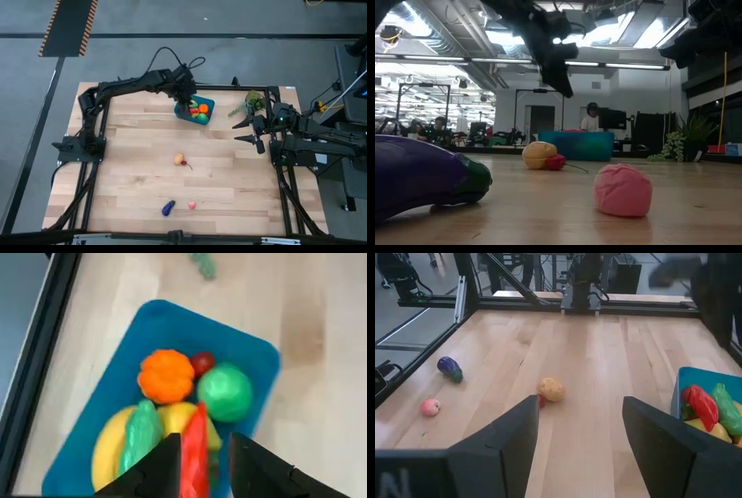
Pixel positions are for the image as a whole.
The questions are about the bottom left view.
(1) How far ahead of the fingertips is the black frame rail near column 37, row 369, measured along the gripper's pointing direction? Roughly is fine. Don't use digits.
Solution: sixteen centimetres
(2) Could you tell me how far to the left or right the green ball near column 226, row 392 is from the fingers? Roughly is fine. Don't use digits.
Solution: three centimetres to the right
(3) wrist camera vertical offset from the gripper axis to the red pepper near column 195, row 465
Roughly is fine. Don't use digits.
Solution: five centimetres down
